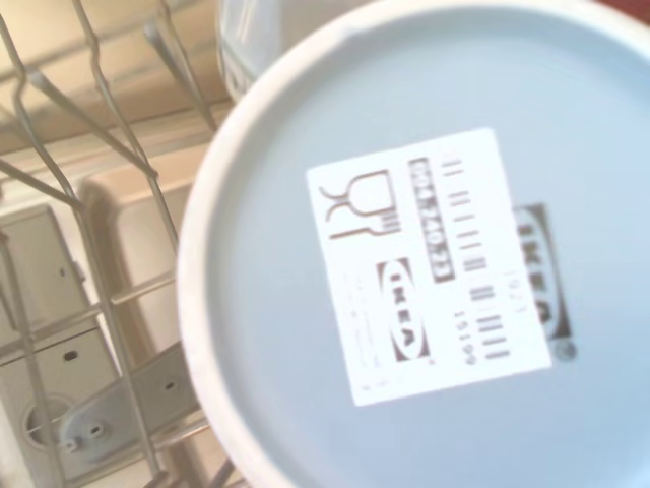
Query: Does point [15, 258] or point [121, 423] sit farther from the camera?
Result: point [15, 258]
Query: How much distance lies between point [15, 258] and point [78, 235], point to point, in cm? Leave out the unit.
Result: 4.8
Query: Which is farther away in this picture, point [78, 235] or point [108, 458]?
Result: point [78, 235]
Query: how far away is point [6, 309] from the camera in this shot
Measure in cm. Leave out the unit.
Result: 45.3
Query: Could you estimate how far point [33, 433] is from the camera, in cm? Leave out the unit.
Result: 44.1
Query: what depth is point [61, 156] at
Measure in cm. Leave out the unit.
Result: 50.5
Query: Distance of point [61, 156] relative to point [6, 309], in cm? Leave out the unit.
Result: 13.3
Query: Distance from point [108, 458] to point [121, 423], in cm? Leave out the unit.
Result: 1.6
